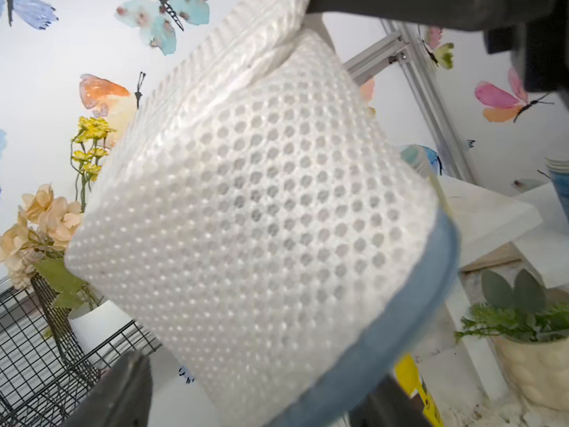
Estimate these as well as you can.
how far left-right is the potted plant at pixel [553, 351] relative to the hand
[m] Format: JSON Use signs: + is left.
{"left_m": -0.297}
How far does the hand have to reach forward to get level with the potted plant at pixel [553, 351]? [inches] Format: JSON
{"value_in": 6.6}
